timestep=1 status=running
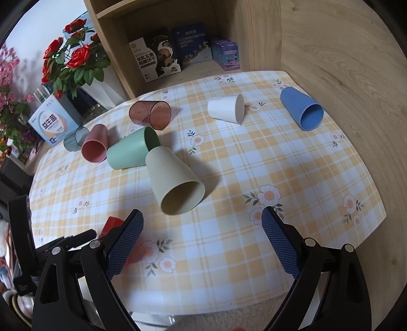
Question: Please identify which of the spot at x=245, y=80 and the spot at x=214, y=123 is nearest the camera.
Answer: The spot at x=214, y=123

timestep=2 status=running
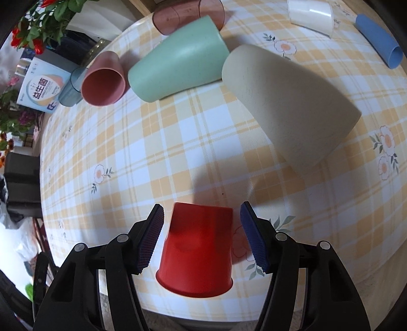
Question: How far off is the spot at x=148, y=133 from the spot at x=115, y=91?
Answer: ~120 millimetres

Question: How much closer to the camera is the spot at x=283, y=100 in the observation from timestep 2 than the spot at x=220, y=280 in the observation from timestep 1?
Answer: 100 millimetres

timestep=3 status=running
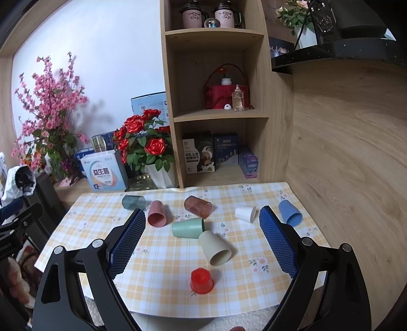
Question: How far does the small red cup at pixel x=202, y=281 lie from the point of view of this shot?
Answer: ~304 millimetres

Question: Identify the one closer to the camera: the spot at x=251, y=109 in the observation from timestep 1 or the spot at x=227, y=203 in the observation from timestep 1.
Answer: The spot at x=227, y=203 in the observation from timestep 1

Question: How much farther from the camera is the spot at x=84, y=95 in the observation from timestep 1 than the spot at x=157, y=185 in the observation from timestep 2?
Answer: 402 millimetres

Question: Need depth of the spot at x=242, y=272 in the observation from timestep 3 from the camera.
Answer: ~373 millimetres

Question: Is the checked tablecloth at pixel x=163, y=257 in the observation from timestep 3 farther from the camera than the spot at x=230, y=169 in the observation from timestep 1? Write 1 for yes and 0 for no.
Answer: 1

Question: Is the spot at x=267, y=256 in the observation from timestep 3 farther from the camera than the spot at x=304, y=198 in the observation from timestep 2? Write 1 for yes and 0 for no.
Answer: 1

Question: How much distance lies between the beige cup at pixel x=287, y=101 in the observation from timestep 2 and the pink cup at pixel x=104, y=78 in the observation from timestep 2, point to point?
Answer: ~275 millimetres

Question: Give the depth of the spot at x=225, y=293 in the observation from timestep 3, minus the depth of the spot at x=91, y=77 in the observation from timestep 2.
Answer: 151 millimetres

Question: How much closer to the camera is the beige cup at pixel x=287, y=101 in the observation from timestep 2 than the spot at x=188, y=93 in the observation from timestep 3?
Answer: 777 millimetres

